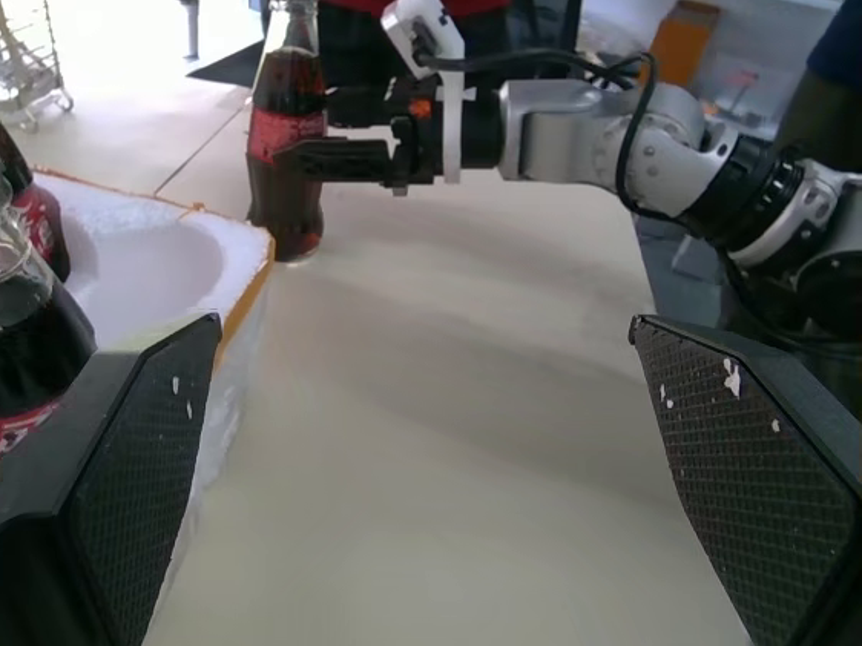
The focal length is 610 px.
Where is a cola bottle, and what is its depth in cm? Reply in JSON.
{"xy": [287, 94], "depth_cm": 36.2}
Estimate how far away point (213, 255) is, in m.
0.264
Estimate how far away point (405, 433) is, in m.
0.317
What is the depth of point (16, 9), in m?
0.515
